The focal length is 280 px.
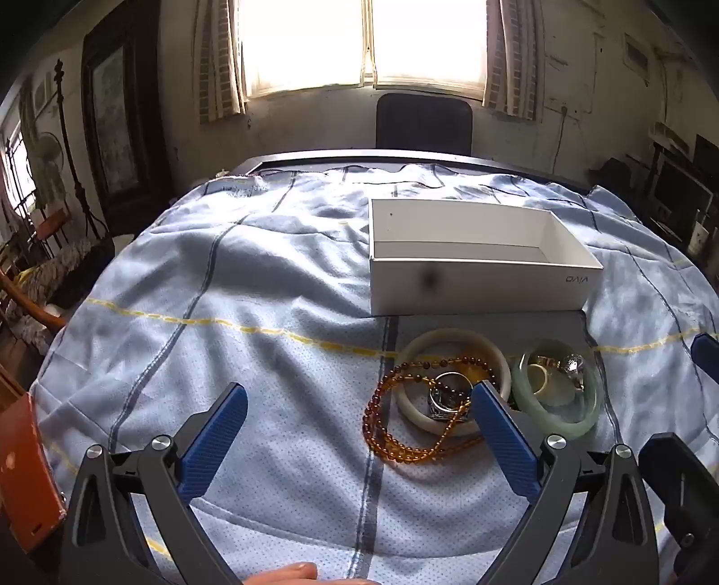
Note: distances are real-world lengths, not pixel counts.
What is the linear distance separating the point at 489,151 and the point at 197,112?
137.5 centimetres

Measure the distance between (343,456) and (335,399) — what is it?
33 mm

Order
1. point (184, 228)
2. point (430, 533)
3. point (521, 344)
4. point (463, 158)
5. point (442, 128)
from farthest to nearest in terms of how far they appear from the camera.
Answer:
1. point (442, 128)
2. point (463, 158)
3. point (184, 228)
4. point (521, 344)
5. point (430, 533)

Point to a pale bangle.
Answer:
[418, 342]

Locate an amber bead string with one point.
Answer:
(395, 431)

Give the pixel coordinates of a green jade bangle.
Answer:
(583, 418)

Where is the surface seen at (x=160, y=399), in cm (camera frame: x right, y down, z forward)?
(-12.9, 6.0, 13.6)

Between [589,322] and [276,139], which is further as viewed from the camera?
[276,139]

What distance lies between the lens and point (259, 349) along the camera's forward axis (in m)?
0.168

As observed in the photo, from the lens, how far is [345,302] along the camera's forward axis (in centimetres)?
19.5

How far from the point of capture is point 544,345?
151mm

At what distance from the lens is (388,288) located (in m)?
0.172

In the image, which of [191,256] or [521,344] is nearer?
[521,344]

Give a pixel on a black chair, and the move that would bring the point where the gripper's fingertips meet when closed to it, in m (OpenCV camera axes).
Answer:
(423, 121), offset (0.269, -0.832, 0.849)

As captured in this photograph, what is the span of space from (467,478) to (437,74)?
1.391 m

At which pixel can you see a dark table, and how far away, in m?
(360,157), 0.496 m

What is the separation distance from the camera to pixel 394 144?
105.7cm

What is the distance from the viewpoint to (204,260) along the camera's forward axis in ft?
0.734

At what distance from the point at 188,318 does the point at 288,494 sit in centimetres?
15.5

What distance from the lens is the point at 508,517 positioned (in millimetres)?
92

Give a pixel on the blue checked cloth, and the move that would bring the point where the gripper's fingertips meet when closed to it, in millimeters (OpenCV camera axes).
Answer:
(224, 279), offset (-117, -58, 87)

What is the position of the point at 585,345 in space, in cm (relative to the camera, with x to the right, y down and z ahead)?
(17.3, 3.0, 16.0)

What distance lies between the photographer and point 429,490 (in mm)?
109
